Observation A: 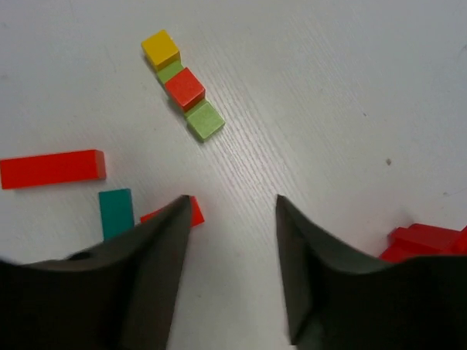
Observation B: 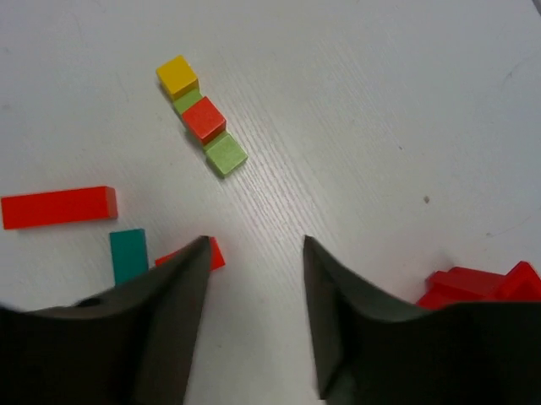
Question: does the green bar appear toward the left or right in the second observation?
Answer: Left

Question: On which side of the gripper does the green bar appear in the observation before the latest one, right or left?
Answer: Left

